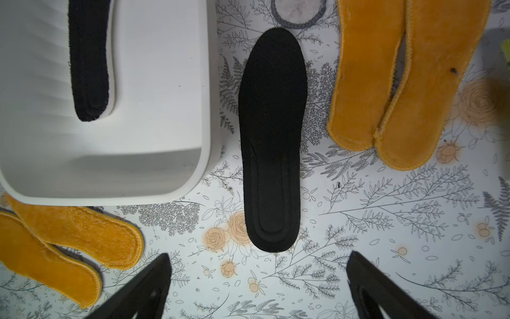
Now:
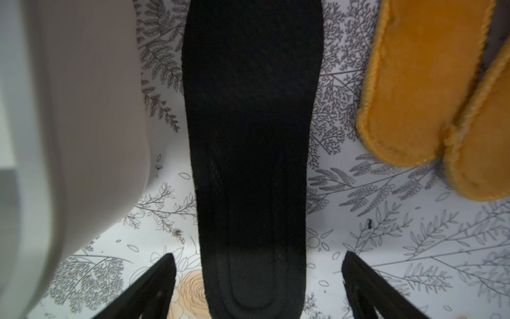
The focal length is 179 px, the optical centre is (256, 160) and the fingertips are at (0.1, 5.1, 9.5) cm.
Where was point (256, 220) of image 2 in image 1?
[273, 180]
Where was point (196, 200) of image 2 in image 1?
[242, 170]
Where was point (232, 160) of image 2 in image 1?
[261, 148]
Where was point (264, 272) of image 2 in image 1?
[277, 210]
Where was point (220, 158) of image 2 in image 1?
[255, 147]
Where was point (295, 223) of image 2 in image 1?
[294, 182]
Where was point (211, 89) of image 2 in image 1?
[251, 112]
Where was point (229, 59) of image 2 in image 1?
[261, 97]
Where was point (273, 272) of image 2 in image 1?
[283, 211]
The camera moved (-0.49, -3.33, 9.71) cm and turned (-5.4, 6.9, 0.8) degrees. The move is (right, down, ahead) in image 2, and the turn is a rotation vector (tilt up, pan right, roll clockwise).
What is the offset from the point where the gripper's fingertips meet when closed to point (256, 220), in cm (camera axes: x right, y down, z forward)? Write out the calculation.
Same point in image 1: (273, 180)
Lens distortion: small
Corrected for the turn = (273, 180) rotated by (5.4, -6.9, -0.8) degrees = (251, 163)
Parallax in y = 163 - 220 = -57 px
Pixels from centre = 163 - 160 = 3 px
Depth = (focal length * move down - pixels from centre * move ahead) / parallax = (179 * (-3.33) - 3 * 9.71) / (-57) = (-596.07 - 29.13) / (-57) = -625.2 / (-57) = 11.0 cm
Right of the camera ≈ 0.0 cm
Down from the camera ≈ 3.4 cm
From the fingertips = (right, down, depth) - fingertips = (0.0, 3.4, 11.0) - (0.1, 5.1, 9.5) = (-0.1, -1.7, 1.5) cm
Between the fingers? no
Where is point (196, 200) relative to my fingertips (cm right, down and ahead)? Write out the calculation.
Same point in image 1: (242, 170)
Lens distortion: small
Corrected for the turn = (242, 170) rotated by (5.4, -6.9, -0.8) degrees = (220, 153)
Parallax in y = 153 - 200 = -47 px
Pixels from centre = 153 - 160 = -7 px
Depth = (focal length * move down - pixels from centre * move ahead) / parallax = (179 * (-3.33) - (-7) * 9.71) / (-47) = (-596.07 - (-67.97)) / (-47) = -528.1 / (-47) = 11.2 cm
Right of the camera ≈ -3.7 cm
Down from the camera ≈ 2.3 cm
From the fingertips = (right, down, depth) - fingertips = (-3.7, 2.3, 11.2) - (0.1, 5.1, 9.5) = (-3.8, -2.8, 1.7) cm
Between the fingers? no
